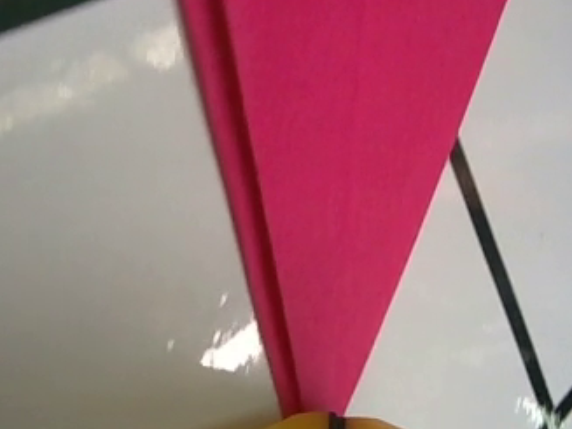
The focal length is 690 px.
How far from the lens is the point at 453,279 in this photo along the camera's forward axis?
11.3cm

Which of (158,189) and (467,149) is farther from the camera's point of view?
(467,149)

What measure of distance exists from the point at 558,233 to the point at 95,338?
9.0 centimetres

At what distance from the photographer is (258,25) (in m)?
0.092

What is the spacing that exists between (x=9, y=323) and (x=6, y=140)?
0.019m

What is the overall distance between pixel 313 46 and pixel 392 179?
0.93 inches

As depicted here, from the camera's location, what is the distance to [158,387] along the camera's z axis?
0.084 meters

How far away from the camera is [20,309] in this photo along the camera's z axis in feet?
0.245

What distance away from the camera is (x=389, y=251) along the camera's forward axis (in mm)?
105

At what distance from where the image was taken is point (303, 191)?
96 mm

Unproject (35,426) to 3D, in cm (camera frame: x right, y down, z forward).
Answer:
(-2.7, 2.3, 7.6)

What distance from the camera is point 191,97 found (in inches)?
3.37

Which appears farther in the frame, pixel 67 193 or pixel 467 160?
pixel 467 160

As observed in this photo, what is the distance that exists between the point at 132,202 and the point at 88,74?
0.050 ft

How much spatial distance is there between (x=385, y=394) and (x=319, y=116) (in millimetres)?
43

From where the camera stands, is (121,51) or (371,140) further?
(371,140)

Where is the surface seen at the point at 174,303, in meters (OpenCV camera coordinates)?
(-0.013, 0.011, 0.085)

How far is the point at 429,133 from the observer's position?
11.0cm

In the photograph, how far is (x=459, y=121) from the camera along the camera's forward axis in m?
0.114

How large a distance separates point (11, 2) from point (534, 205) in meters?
0.093

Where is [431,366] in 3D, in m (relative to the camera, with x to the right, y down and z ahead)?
(0.023, 0.024, 0.110)
